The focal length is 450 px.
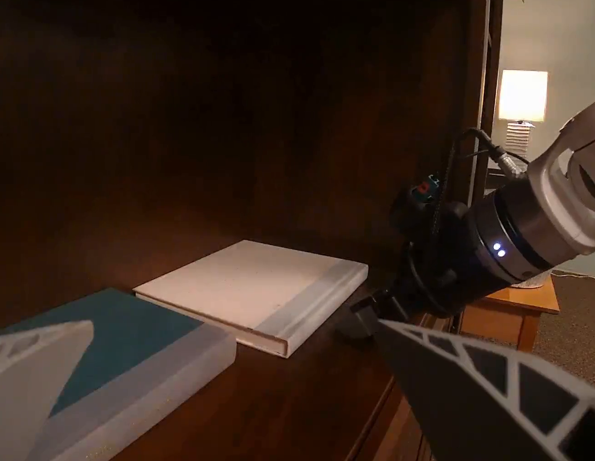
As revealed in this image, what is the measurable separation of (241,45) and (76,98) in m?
0.290

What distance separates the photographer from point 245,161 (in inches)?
26.06

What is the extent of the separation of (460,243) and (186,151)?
12.97 inches

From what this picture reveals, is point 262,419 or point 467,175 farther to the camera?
point 467,175

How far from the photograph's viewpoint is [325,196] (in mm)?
668

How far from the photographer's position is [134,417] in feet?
0.923

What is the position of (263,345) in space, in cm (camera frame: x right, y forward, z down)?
(-2.9, 41.5, 10.8)

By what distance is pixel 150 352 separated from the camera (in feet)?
1.116

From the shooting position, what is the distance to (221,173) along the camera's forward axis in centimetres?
61.0

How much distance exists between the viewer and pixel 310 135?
656 millimetres

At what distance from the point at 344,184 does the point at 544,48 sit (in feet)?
9.720

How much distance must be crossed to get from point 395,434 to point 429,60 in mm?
439

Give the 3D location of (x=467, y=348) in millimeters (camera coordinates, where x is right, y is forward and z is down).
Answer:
(33, 89, 23)

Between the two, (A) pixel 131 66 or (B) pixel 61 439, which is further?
(A) pixel 131 66

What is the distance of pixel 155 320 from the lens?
0.389 meters

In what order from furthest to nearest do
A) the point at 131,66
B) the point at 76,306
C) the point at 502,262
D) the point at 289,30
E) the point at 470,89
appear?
the point at 289,30, the point at 470,89, the point at 131,66, the point at 76,306, the point at 502,262

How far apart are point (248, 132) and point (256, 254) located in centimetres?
18.4

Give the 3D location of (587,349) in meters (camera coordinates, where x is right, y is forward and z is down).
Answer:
(1.330, 2.024, 0.547)

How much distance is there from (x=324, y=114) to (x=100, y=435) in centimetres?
50.9

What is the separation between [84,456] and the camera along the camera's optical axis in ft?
0.798

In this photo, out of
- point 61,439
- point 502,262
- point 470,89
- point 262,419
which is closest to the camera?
point 61,439

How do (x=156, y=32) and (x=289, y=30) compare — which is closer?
(x=156, y=32)

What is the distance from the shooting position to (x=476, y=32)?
526 mm
